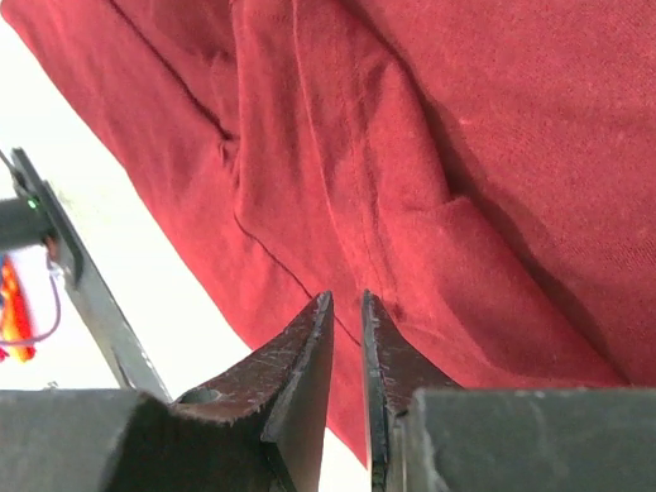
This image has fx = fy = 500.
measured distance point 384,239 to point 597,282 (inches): 3
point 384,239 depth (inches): 7
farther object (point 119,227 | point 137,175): point 119,227
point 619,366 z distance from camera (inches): 5
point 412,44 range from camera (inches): 6
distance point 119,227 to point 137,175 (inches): 5
